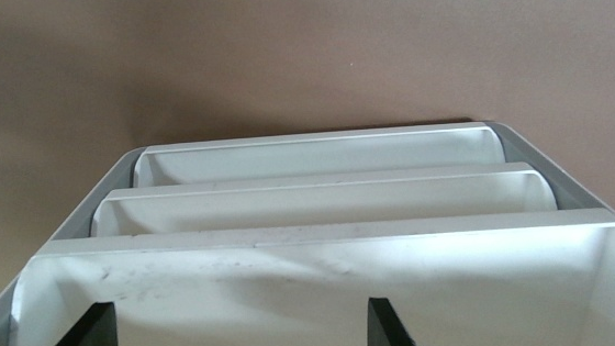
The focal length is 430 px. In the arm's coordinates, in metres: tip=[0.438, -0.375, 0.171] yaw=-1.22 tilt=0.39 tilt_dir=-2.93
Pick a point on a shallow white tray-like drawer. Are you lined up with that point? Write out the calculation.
Shallow white tray-like drawer: at (469, 143)
Going straight down, the gripper lands at: (250, 264)
Gap right in the image ≈ 0.139 m
Gap up in the image ≈ -0.003 m
Image right, in the arm's axes = (cos(yaw), sin(yaw)) = (cos(-1.22), sin(-1.22)) = (0.344, -0.939)
Image up, in the arm's axes = (-sin(yaw), cos(yaw)) = (0.939, 0.344)
Move = gap right × image right + gap up × image up = 0.139 × (0.344, -0.939) + (-0.003) × (0.939, 0.344) = (0.045, -0.132) m
Goal = tip + move = (0.438, -0.375) + (0.045, -0.132) = (0.483, -0.507) m
Distance to move = √(0.045² + (-0.132)²) = 0.139 m
Lined up (within 0.02 m)? 0.139 ≥ 0.02, so no
